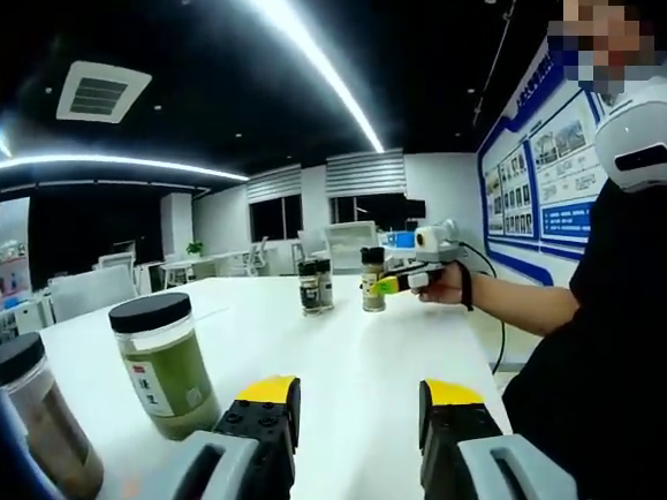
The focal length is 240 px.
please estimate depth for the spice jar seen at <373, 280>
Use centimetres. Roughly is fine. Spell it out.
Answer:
thirty-nine centimetres
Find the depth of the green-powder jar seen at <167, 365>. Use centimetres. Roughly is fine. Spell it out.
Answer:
fourteen centimetres
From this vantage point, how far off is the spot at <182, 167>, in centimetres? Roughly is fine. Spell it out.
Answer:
three hundred sixty-five centimetres
